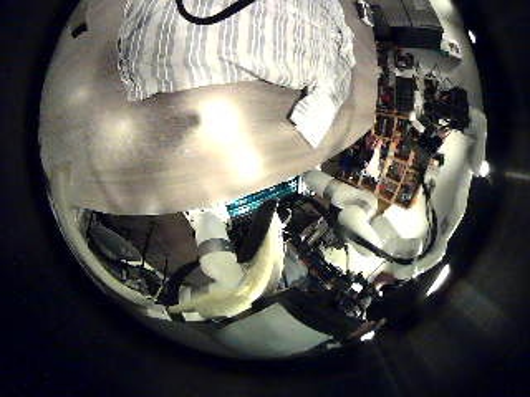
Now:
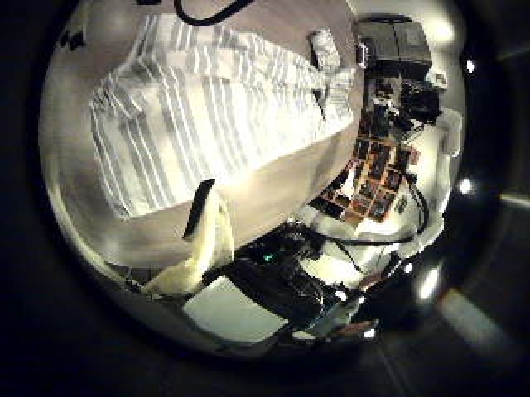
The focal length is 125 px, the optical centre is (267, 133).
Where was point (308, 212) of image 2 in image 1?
[321, 178]
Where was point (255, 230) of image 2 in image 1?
[245, 180]
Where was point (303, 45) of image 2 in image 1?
out of view
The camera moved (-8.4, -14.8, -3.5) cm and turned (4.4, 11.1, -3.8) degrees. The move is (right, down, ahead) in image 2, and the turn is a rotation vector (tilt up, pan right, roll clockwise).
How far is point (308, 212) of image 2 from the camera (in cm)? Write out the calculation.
Same point in image 1: (321, 178)
Lens distortion: too large to triangulate
Depth by eye ≈ 51.8 cm
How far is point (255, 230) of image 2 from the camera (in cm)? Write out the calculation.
Same point in image 1: (245, 180)
Lens distortion: too large to triangulate
Depth by eye ≈ 30.1 cm
